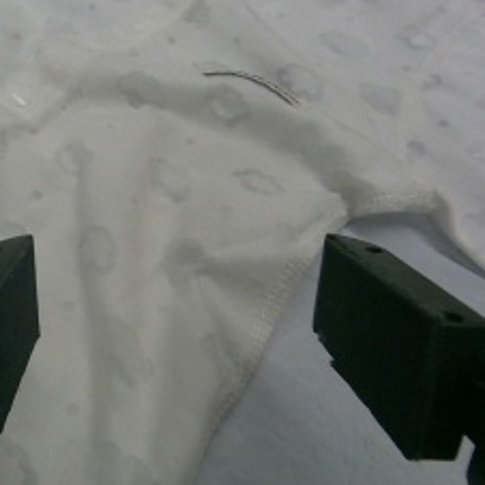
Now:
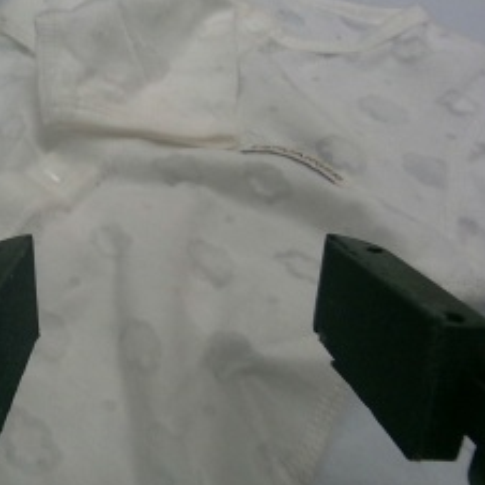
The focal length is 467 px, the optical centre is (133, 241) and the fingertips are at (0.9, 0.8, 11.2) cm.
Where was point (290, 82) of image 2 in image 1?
[255, 15]
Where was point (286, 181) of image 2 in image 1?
[246, 103]
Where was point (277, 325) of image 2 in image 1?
[230, 230]
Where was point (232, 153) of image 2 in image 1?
[195, 76]
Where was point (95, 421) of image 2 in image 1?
[55, 321]
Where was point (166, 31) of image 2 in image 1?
out of view
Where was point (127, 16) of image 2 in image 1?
out of view
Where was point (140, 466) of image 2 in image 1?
[95, 356]
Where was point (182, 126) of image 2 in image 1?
[148, 54]
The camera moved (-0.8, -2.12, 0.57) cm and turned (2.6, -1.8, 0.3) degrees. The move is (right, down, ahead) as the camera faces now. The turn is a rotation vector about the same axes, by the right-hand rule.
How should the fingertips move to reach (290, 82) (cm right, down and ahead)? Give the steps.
Match in image 1: (255, 15)
Lens distortion: small
With the camera's turn undone = (255, 15) rotated by (-2.6, 1.8, -0.3) degrees = (267, 38)
Parallax in y = 38 - 82 = -44 px
Pixels from centre = 38 - 241 = -203 px
Depth = (focal length · move down - pixels from centre · move ahead) / parallax = (467 · (-2.12) - (-203) · 0.57) / (-44) = (-990.04 - (-115.71)) / (-44) = -874.33 / (-44) = 19.9 cm
Right of the camera = (x - centre x) · depth / focal length = (290 - 133) · 19.9 / 467 = 6.7 cm
Down from the camera = (y - centre y) · depth / focal length = (82 - 241) · 19.9 / 467 = -6.8 cm
From the fingertips = (right, down, depth) - fingertips = (6.7, -6.8, 19.9) - (0.9, 0.8, 11.2) = (5.8, -7.6, 8.7) cm
Between the fingers? no
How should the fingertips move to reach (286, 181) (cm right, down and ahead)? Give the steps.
Match in image 1: (246, 103)
Lens distortion: small
With the camera's turn undone = (246, 103) rotated by (-2.6, 1.8, -0.3) degrees = (259, 124)
Parallax in y = 124 - 181 = -57 px
Pixels from centre = 124 - 241 = -117 px
Depth = (focal length · move down - pixels from centre · move ahead) / parallax = (467 · (-2.12) - (-117) · 0.57) / (-57) = (-990.04 - (-66.69)) / (-57) = -923.35 / (-57) = 16.2 cm
Right of the camera = (x - centre x) · depth / focal length = (286 - 133) · 16.2 / 467 = 5.3 cm
Down from the camera = (y - centre y) · depth / focal length = (181 - 241) · 16.2 / 467 = -2.1 cm
From the fingertips = (right, down, depth) - fingertips = (5.3, -2.1, 16.2) - (0.9, 0.8, 11.2) = (4.4, -2.9, 5.0) cm
Between the fingers? no
